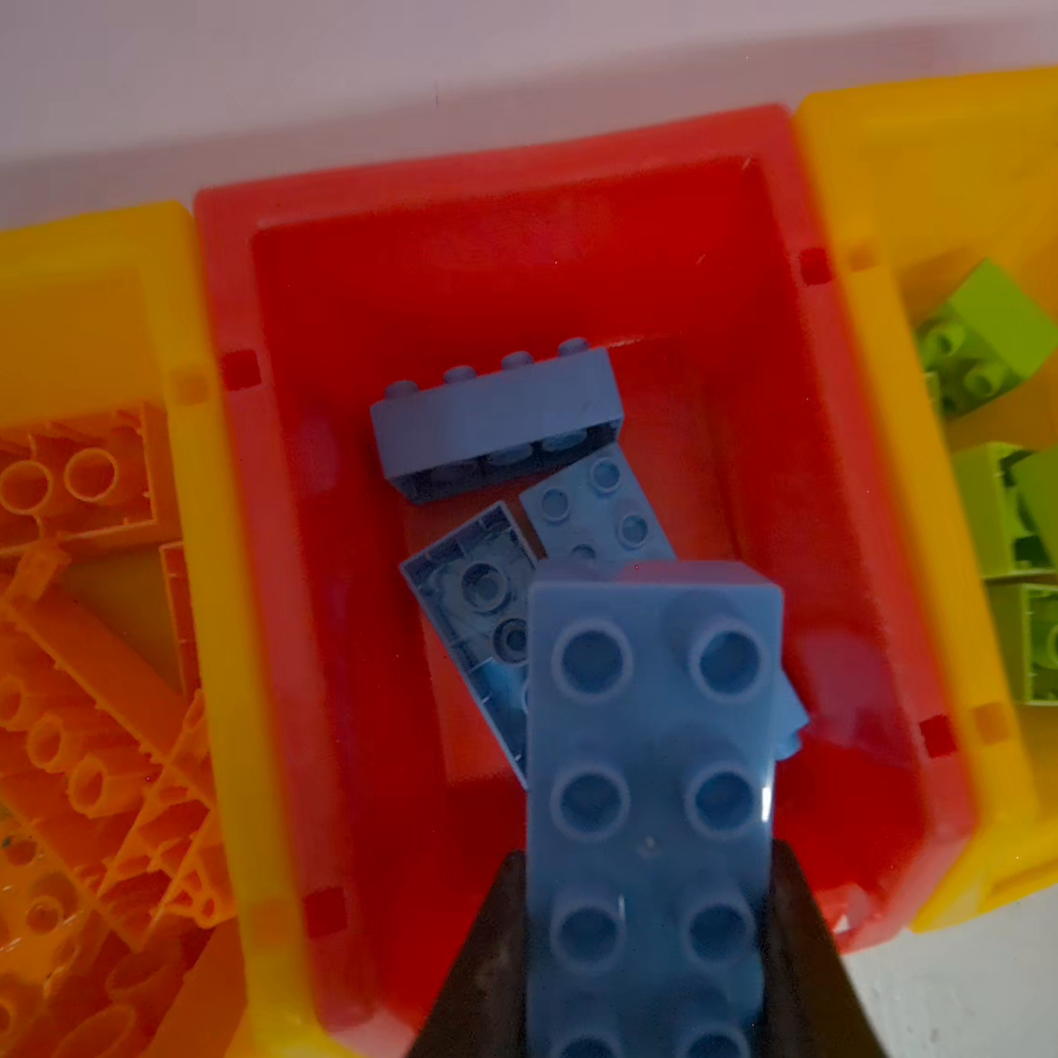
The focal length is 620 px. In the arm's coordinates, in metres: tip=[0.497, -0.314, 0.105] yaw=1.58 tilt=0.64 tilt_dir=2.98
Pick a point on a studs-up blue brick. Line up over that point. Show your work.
Studs-up blue brick: pixel (624, 906)
Where the gripper would land: (613, 892)
Gap right in the image ≈ -0.002 m
Gap up in the image ≈ 0.007 m, ignoring height (the point only appears below the landing spot because of the viewpoint)
Image right, in the arm's axes = (cos(yaw), sin(yaw)) = (cos(1.58), sin(1.58)) = (-0.009, 1.000)
Image up, in the arm's axes = (-sin(yaw), cos(yaw)) = (-1.000, -0.009)
Move = gap right * image right + gap up * image up = -0.002 * (-0.009, 1.000) + 0.007 * (-1.000, -0.009) = (-0.007, -0.002) m
New position = tip + move = (0.497, -0.314) + (-0.007, -0.002) = (0.490, -0.316) m
Distance to move = sqrt((-0.007)^2 + (-0.002)^2) = 0.007 m
Already lined up (within 0.02 m)? 0.007 < 0.02, so yes
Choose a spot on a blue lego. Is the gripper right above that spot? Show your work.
Blue lego: pixel (471, 577)
Where the gripper would land: (613, 892)
Gap right in the image ≈ -0.031 m
Gap up in the image ≈ 0.052 m
Image right, in the arm's axes = (cos(yaw), sin(yaw)) = (cos(1.58), sin(1.58)) = (-0.009, 1.000)
Image up, in the arm's axes = (-sin(yaw), cos(yaw)) = (-1.000, -0.009)
Move = gap right * image right + gap up * image up = -0.031 * (-0.009, 1.000) + 0.052 * (-1.000, -0.009) = (-0.052, -0.031) m
New position = tip + move = (0.497, -0.314) + (-0.052, -0.031) = (0.445, -0.345) m
Distance to move = sqrt((-0.052)^2 + (-0.031)^2) = 0.061 m
Lined up (within 0.02 m)? 0.061 >= 0.02, so no
